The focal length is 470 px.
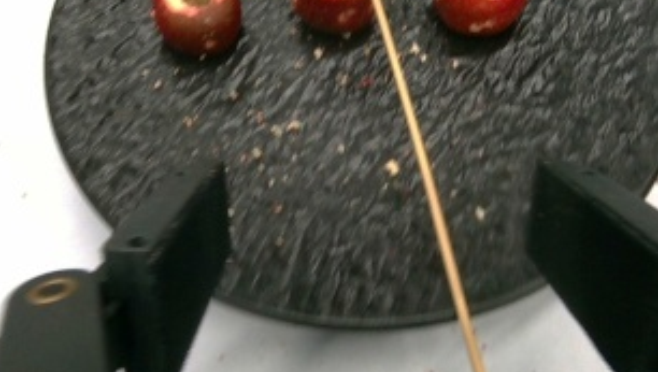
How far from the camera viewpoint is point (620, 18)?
0.508ft

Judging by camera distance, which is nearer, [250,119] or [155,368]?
[155,368]

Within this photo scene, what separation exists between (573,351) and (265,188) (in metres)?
0.101

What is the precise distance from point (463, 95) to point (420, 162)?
3.1 centimetres

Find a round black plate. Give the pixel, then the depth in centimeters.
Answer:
(562,97), 15.0 centimeters

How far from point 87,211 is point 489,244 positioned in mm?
126

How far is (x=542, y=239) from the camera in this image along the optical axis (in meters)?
0.094

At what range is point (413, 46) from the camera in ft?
0.536

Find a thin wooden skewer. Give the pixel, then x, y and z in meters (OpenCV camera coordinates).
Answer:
[418, 151], at (0.028, -0.011, 0.145)

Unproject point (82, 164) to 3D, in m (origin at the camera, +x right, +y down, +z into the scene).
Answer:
(-0.072, -0.006, 0.135)

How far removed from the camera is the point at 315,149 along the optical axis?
0.148m

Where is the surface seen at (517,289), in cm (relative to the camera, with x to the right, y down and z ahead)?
(4.8, 2.6, 12.0)

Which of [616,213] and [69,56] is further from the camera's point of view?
[69,56]

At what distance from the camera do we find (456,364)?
0.135 m

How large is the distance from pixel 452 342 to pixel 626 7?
0.127 m

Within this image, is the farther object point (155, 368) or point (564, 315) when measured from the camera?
point (564, 315)

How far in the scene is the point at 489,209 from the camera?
0.135 meters

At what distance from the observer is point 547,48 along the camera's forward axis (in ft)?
0.518

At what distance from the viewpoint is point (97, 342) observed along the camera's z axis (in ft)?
0.182
